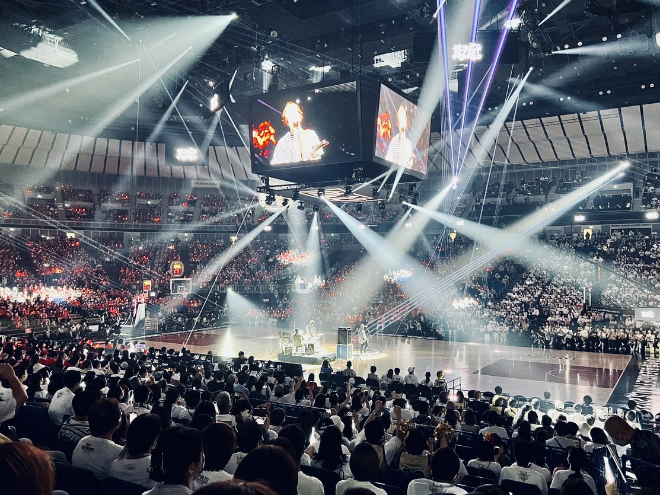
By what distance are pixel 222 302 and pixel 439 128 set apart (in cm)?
1896

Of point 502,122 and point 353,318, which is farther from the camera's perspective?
point 353,318

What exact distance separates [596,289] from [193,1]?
2366 centimetres

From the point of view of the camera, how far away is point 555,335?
886 inches

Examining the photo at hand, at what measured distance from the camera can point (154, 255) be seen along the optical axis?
3648cm

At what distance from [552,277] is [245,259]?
68.7ft

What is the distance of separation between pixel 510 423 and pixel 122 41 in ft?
52.4

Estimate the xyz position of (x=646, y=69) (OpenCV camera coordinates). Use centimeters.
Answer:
(1062, -596, 1658)

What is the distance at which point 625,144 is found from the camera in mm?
29070

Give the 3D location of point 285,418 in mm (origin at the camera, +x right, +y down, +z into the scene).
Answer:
(-673, 2597, 7582)

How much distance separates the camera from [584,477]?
4.50 m

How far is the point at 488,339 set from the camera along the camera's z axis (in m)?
24.3

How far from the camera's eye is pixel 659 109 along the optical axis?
25.5 metres

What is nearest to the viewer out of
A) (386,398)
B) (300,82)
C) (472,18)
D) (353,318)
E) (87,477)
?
(87,477)

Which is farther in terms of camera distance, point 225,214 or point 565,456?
point 225,214

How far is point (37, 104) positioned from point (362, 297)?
20937mm

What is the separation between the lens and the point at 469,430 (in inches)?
289

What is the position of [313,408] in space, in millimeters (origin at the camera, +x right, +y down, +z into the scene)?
(-234, 2289, 7095)

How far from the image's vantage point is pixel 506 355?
68.0 ft

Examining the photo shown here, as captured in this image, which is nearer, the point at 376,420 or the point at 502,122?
the point at 376,420

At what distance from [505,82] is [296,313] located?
2050 centimetres

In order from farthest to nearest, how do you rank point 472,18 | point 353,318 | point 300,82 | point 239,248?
point 239,248, point 353,318, point 300,82, point 472,18

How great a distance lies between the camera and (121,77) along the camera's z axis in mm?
21350
